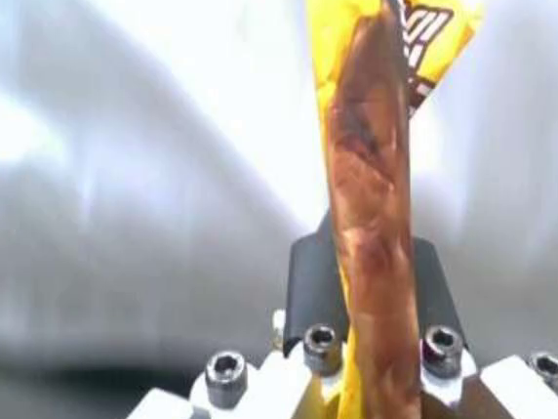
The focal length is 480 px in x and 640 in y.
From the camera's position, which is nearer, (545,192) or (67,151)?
(545,192)

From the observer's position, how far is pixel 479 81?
0.534 ft

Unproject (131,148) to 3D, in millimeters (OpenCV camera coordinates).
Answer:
(-64, -20, 211)

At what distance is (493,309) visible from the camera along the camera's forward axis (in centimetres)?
19.0

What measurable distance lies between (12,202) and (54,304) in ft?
0.144

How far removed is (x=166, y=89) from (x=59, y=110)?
0.056m

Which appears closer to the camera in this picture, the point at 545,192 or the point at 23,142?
the point at 545,192

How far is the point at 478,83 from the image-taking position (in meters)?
0.163

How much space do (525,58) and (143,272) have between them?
177 millimetres

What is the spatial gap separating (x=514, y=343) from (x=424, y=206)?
62 mm

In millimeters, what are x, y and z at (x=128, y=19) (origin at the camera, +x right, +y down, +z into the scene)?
(-58, -56, 190)

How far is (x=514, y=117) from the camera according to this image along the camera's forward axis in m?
0.158

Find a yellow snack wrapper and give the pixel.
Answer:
(376, 164)

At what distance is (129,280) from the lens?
234mm

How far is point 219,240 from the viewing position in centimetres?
21.5

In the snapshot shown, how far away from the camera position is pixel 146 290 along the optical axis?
0.235 m

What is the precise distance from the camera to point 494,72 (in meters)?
0.158
